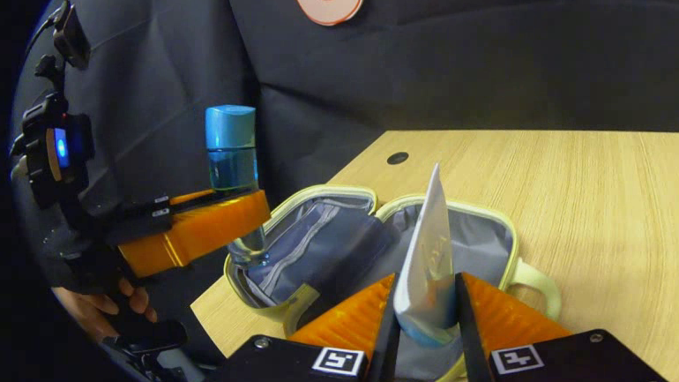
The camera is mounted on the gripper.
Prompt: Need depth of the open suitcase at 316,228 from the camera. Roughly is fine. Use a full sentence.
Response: The open suitcase at 316,228 sits 48 centimeters from the camera.

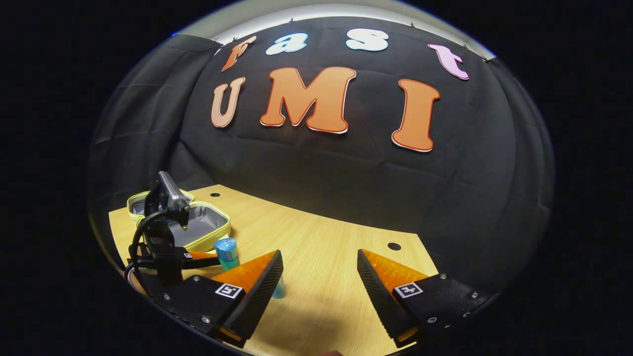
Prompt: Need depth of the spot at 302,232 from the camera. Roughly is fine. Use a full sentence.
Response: The spot at 302,232 sits 51 centimeters from the camera.

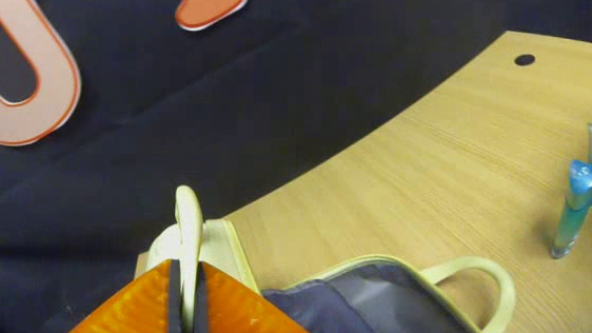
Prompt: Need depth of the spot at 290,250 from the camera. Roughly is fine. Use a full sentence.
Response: The spot at 290,250 sits 59 centimeters from the camera.

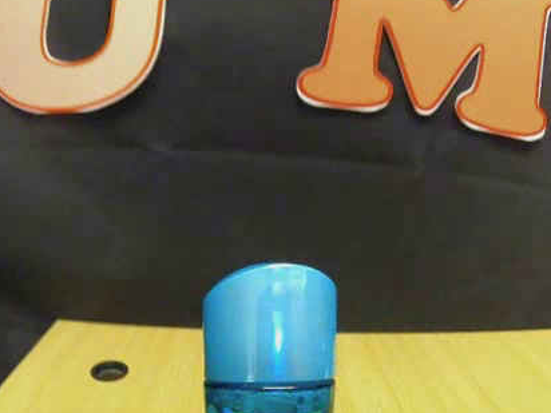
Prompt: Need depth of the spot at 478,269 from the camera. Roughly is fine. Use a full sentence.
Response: The spot at 478,269 sits 67 centimeters from the camera.

